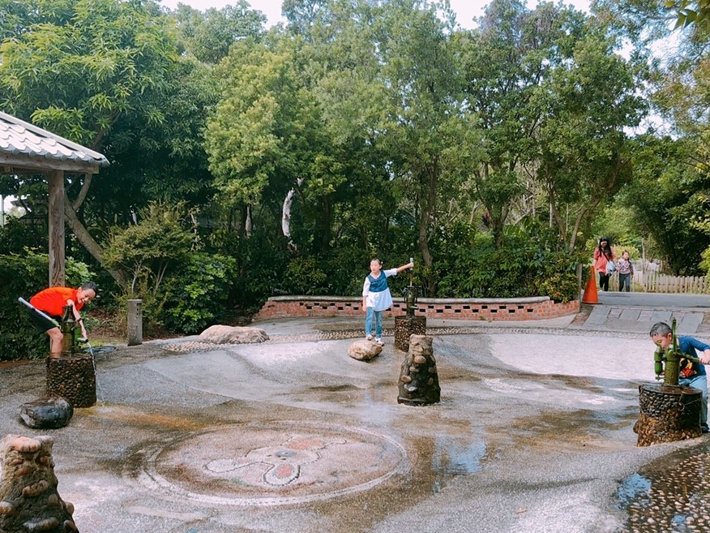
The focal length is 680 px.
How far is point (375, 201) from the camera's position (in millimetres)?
16448

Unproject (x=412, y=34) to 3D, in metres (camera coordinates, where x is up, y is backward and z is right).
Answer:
(4.97, -14.88, 1.24)

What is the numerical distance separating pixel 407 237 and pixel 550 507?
1310cm

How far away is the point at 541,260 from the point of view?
52.7ft

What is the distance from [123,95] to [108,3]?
237 centimetres

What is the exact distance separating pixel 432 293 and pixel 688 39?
798cm

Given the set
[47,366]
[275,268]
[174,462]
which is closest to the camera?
[174,462]

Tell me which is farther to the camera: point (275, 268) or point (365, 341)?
point (275, 268)

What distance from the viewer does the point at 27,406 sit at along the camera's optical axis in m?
6.61

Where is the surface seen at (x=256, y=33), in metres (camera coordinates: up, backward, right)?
(9.12, -27.09, -3.88)

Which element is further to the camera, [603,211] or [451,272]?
[603,211]

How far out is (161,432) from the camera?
6670 mm

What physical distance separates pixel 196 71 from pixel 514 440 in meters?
14.7

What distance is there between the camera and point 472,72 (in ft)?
55.1

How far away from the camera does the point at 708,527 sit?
3823 mm

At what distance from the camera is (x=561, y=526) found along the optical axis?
395 cm

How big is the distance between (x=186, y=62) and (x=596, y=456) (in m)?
15.5

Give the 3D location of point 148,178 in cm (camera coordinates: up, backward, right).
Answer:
(217, -1688, -513)

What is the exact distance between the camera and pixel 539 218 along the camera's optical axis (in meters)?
20.5

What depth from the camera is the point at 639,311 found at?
15.4 meters

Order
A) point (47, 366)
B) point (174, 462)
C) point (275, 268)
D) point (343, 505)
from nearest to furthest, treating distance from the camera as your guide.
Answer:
point (343, 505), point (174, 462), point (47, 366), point (275, 268)

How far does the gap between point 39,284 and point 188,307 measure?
5.61 meters

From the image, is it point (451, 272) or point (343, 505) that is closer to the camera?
point (343, 505)
